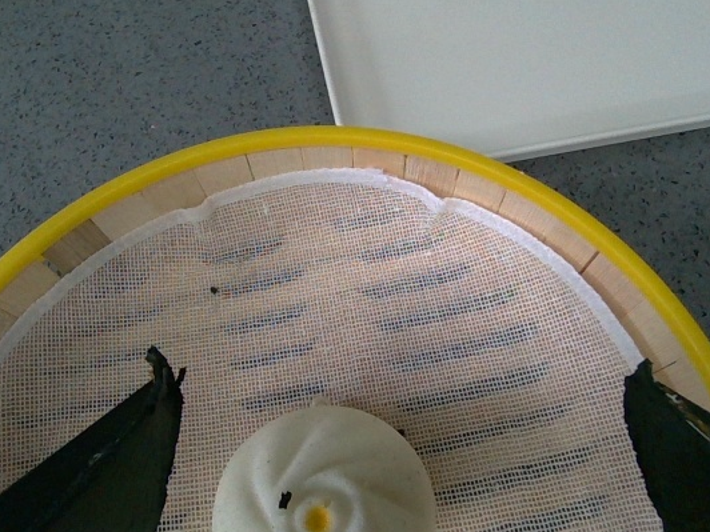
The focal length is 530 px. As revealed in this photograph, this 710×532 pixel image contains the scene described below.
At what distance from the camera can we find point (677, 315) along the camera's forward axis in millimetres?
138

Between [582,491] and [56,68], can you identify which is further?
[56,68]

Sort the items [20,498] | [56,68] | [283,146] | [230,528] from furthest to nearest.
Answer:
[56,68]
[283,146]
[230,528]
[20,498]

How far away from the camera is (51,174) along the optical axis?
239mm

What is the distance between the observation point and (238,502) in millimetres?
122

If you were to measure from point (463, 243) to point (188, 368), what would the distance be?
98 mm

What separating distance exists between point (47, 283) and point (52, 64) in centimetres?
17.0

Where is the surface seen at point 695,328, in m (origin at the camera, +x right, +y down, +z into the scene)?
(0.088, 0.016, 0.136)

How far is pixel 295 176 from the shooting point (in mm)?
178

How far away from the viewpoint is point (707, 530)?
0.256 ft

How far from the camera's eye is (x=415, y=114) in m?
0.250

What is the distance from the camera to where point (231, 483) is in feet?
0.410

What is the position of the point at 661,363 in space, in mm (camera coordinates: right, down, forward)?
(81, 26, 139)

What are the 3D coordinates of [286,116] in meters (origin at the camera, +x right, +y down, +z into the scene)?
(-0.032, -0.069, 0.248)

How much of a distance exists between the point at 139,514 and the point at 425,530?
70 millimetres

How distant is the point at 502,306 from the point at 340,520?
88 mm

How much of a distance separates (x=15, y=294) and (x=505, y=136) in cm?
20.1

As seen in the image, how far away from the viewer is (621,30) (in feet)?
0.900

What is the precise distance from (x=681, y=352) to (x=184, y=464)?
140mm

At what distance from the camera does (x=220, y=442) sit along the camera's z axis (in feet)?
0.520

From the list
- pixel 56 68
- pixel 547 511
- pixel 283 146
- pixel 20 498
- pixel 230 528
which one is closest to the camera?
pixel 20 498

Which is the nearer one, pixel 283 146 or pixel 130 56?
pixel 283 146

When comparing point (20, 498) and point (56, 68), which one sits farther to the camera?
point (56, 68)
